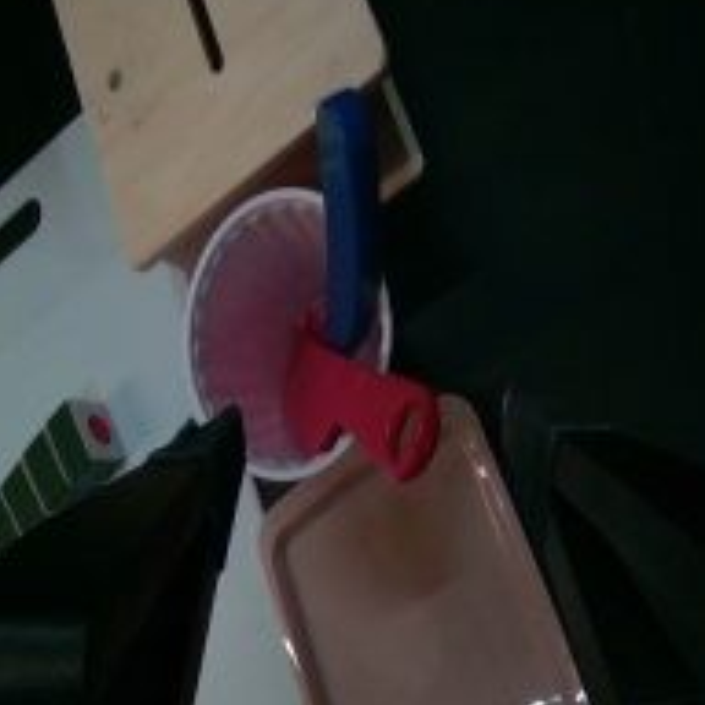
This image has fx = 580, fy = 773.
- Does the point at [119, 71] sit beyond the 20 cm mark from the camera?
- Yes.
- Compute the depth of the point at [449, 435] in camera coordinates.
- It's 33.4 cm away.
- Where along the depth axis is the tray @ [427, 662], counting from the camera?
- Around 32.5 cm.
- Is the point at [64, 181] more remote from the camera than the point at [578, 306]?
- Yes.
- Where along the depth axis is the point at [60, 585], counting from the camera?
- Around 7.5 cm.
- am i right that the point at [369, 200] is further from camera than the point at [365, 486]
- No.
- distance the point at [578, 306] and the tray @ [427, 662]
- Approximately 17.3 cm.
